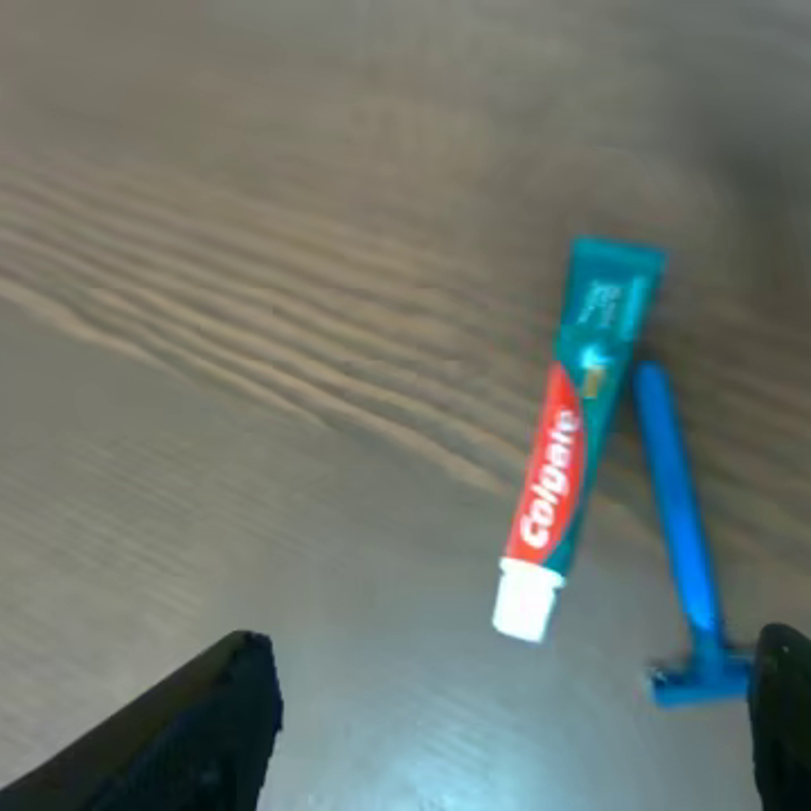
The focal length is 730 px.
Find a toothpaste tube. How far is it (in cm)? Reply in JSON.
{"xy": [616, 269], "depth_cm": 27.0}
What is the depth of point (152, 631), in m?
0.28
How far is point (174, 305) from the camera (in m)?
0.30
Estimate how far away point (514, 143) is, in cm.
29.9
